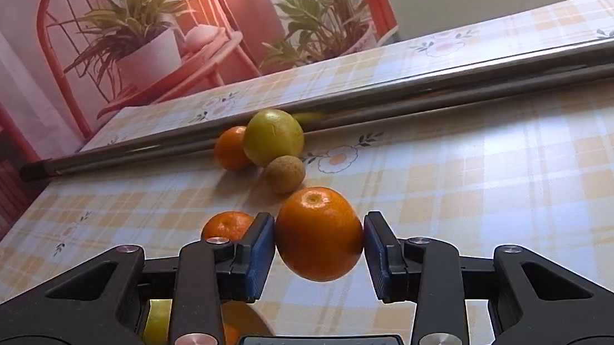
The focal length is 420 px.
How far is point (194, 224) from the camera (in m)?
0.313
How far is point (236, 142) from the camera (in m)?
0.333
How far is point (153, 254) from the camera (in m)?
0.300
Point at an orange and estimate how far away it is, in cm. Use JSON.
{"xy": [319, 232], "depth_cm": 12.9}
